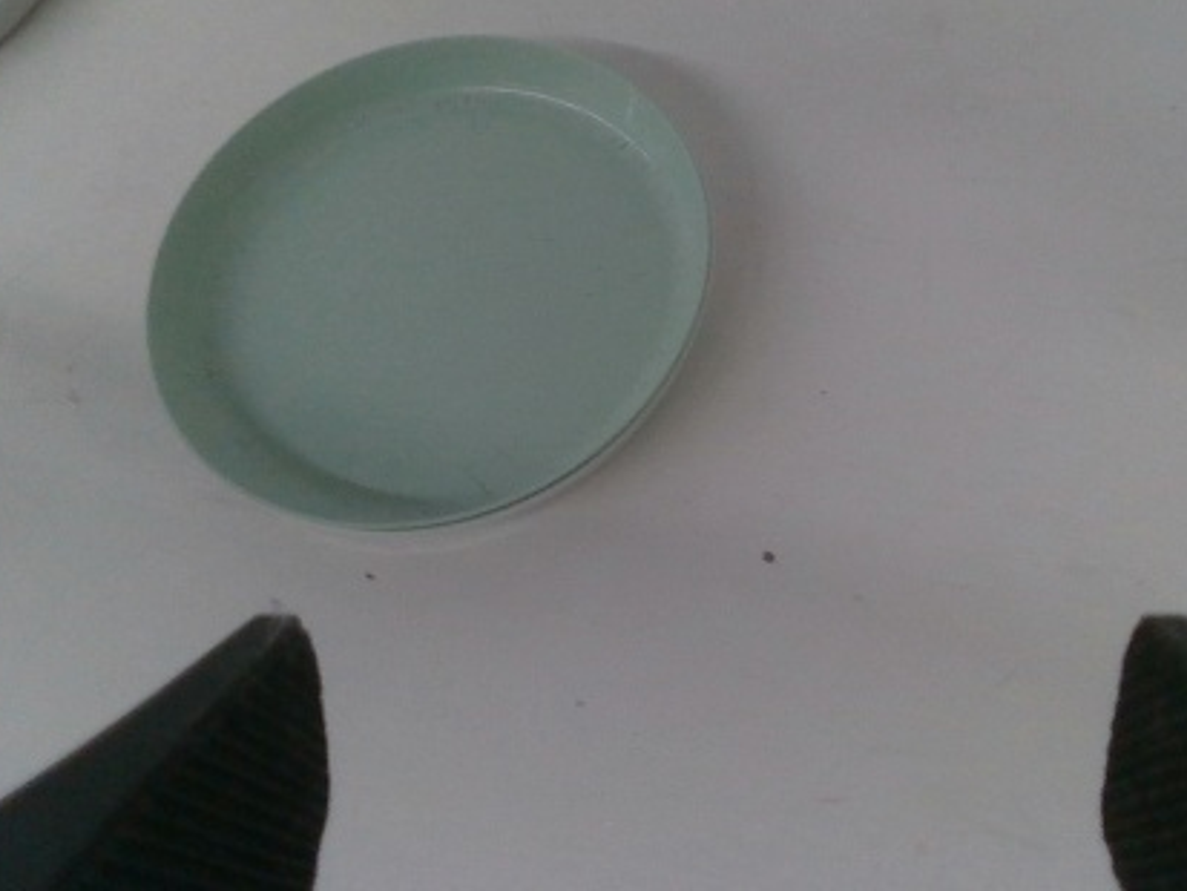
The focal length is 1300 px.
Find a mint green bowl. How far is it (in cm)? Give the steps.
Location: (432, 268)
Edge pixels: (155, 375), (703, 192)
Apparent span = sqrt((703 - 155)^2 + (375 - 192)^2) = 578 px
Real span ≈ 18.5 cm
Distance = focal length * real span / apparent span = 1300 * 18.5 / 578 = 41.6 cm
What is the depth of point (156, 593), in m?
0.412
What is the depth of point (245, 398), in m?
0.424
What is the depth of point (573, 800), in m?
0.360
